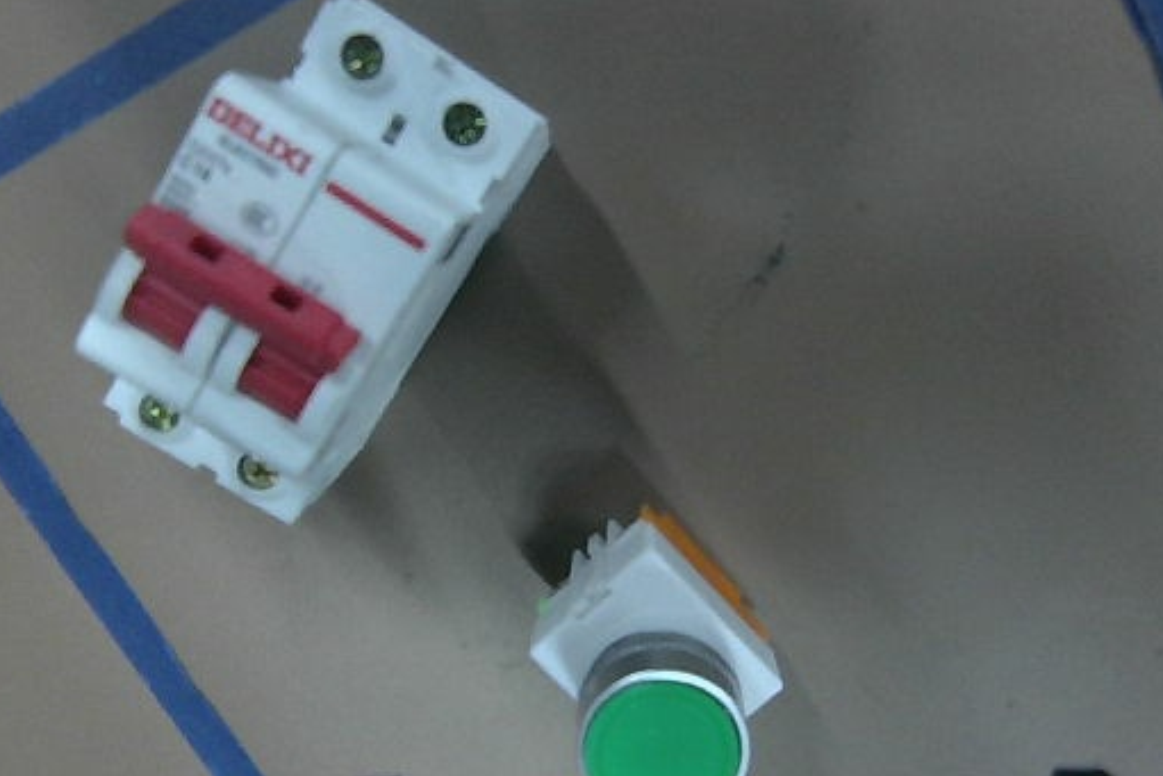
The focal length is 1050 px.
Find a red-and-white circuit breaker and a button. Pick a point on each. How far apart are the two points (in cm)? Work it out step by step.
Red-and-white circuit breaker: at (301, 246), depth ≈ 13.8 cm
Button: at (658, 677), depth ≈ 16.5 cm
Gap across the image ≈ 7.9 cm
Depth gap = 16.5 − 13.8 = 2.7 cm
Distance = √(gap across the image² + depth gap²) = √(7.9² + 2.7²) = 8.3 cm
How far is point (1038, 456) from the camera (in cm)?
21.4
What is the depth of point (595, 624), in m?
0.183
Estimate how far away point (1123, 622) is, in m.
0.222
